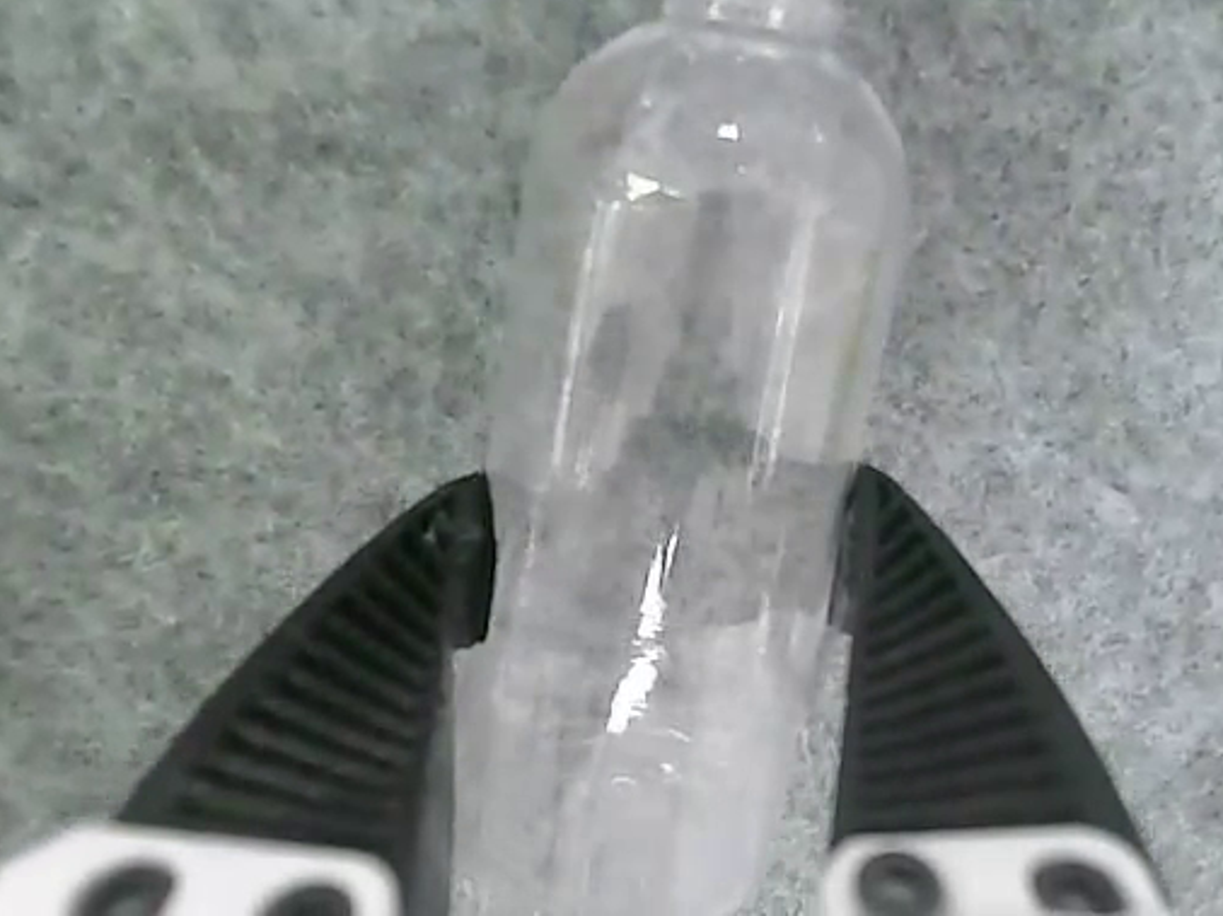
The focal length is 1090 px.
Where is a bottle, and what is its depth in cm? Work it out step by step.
Position in the image: (704, 264)
Opposite edges: (496, 373), (864, 429)
Span in the image = √((864 - 496)² + (429 - 373)²) = 372 px
Actual span ≈ 4.9 cm
Depth = focal length · actual span / span in the image = 1090 · 4.9 / 372 = 14.4 cm
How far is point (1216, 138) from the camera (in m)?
0.15
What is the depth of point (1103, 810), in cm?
8.0
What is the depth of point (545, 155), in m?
0.13
